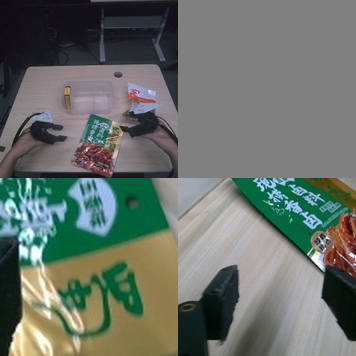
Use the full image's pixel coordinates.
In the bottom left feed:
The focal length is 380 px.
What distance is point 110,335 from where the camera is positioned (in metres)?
0.171

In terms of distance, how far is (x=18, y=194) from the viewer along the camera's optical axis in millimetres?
207

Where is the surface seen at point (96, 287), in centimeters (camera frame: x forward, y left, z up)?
(18.1, -0.4, -0.9)

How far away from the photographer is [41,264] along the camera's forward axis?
0.188 meters

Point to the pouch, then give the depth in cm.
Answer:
[44, 238], 19.5 cm

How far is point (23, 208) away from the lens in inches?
7.99

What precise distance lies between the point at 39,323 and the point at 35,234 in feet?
0.152

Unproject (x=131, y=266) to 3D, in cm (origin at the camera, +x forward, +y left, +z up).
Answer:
(18.4, -2.1, 0.1)

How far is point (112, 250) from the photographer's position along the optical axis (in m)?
0.188

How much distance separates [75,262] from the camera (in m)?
0.187

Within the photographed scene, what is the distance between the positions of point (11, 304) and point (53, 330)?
0.085 meters

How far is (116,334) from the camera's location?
17.1 centimetres

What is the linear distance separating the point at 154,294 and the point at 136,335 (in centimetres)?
2.1

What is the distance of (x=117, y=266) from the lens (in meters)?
0.185

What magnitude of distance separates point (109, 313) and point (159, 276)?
0.030 metres
